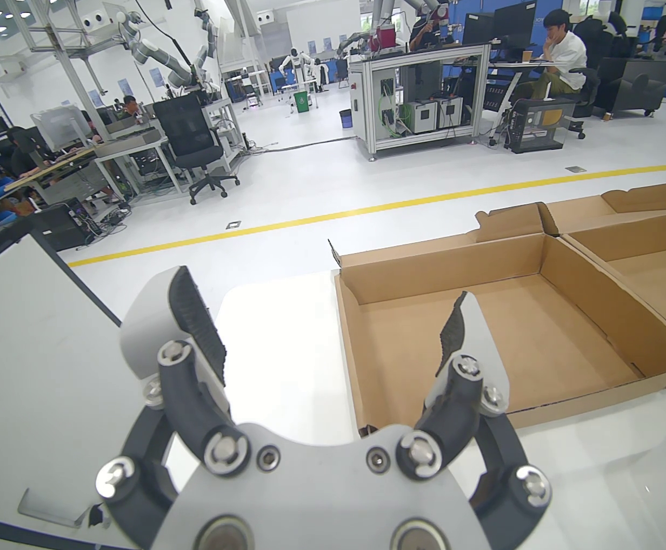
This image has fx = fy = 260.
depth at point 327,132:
399.2 cm.
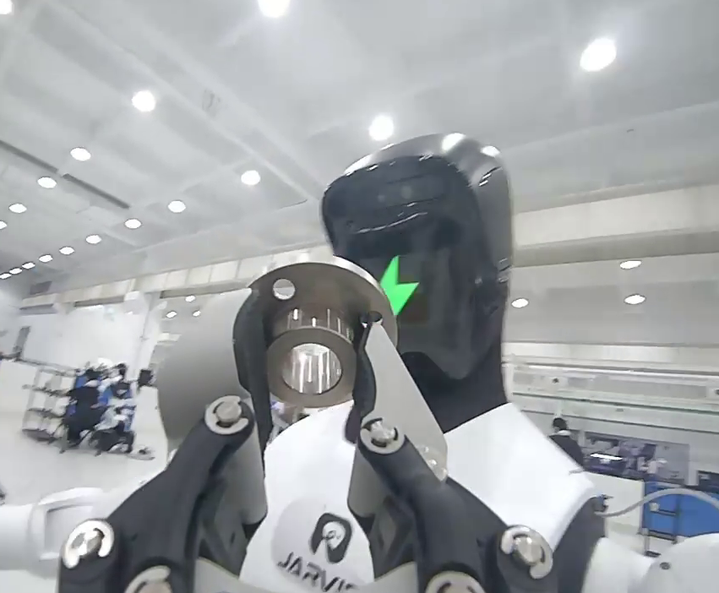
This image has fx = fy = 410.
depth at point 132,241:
762.8 cm.
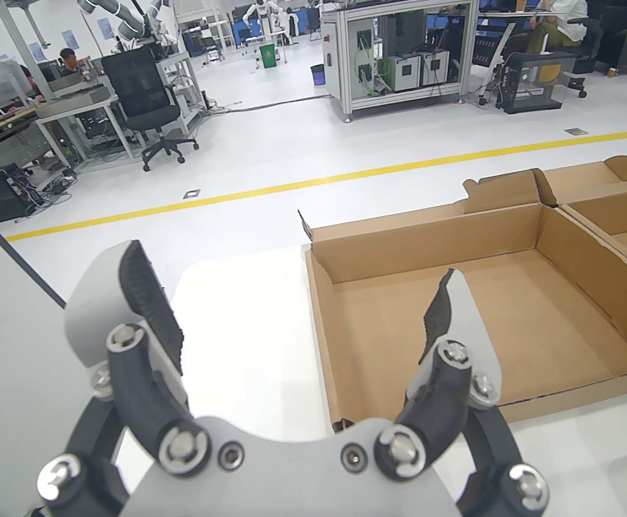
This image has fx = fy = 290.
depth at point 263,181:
225.6 cm.
